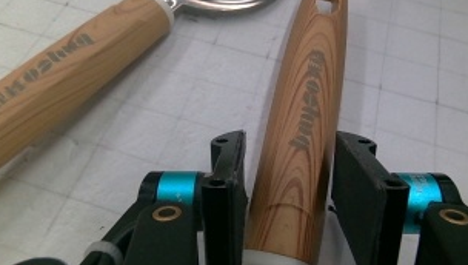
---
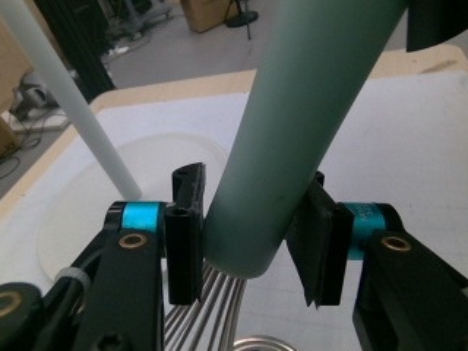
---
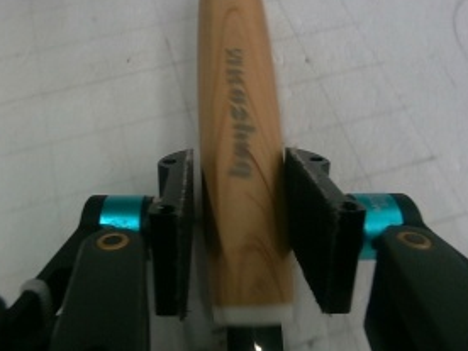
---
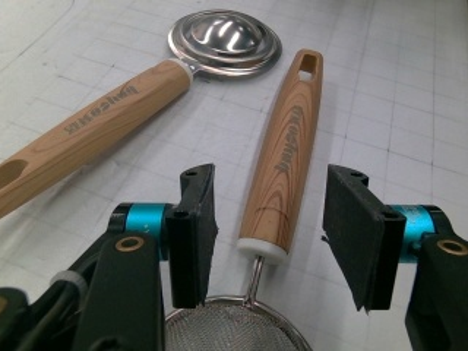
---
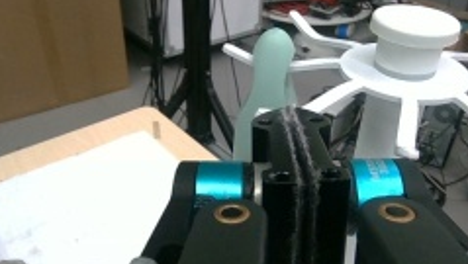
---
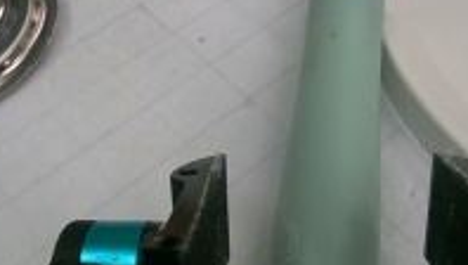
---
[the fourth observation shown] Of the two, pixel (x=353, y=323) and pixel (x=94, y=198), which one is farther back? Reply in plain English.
When pixel (x=353, y=323) and pixel (x=94, y=198) are compared by camera distance, the farther is pixel (x=94, y=198).
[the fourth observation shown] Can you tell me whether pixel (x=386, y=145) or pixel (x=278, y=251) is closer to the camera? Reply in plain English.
For pixel (x=386, y=145) versus pixel (x=278, y=251), closer to the camera is pixel (x=278, y=251).
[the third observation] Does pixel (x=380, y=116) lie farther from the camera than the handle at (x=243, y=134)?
yes
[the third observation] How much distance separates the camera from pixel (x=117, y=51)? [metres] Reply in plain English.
The depth at pixel (x=117, y=51) is 0.132 m.
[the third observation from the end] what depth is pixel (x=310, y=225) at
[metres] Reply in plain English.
Pixel (x=310, y=225) appears at a camera distance of 0.144 m.
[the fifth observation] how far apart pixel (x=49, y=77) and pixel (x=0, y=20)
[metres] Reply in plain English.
distance from pixel (x=49, y=77) to pixel (x=0, y=20) is roughly 0.329 m
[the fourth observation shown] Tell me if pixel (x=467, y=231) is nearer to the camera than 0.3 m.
yes
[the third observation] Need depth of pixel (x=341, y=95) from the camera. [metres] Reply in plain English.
Pixel (x=341, y=95) sits 0.132 m from the camera.
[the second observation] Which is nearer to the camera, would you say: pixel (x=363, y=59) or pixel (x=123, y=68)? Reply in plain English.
Depth-wise, of pixel (x=363, y=59) and pixel (x=123, y=68), the nearer is pixel (x=363, y=59).
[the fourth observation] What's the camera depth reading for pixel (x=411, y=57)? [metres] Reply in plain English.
The depth at pixel (x=411, y=57) is 0.214 m.
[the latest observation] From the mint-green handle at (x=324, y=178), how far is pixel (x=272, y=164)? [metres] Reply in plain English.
The direct distance between the mint-green handle at (x=324, y=178) and pixel (x=272, y=164) works out to 0.055 m.
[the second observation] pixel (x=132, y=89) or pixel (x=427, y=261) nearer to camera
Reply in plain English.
Weighing pixel (x=132, y=89) against pixel (x=427, y=261) for camera distance, the nearer is pixel (x=427, y=261).
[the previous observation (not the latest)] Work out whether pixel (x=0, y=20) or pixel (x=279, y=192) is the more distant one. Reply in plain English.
Of the two, pixel (x=0, y=20) and pixel (x=279, y=192), the farther is pixel (x=0, y=20).
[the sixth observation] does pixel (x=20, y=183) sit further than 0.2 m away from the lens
no
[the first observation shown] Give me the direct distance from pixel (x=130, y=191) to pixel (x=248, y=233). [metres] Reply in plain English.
The Euclidean distance from pixel (x=130, y=191) to pixel (x=248, y=233) measures 0.045 m.
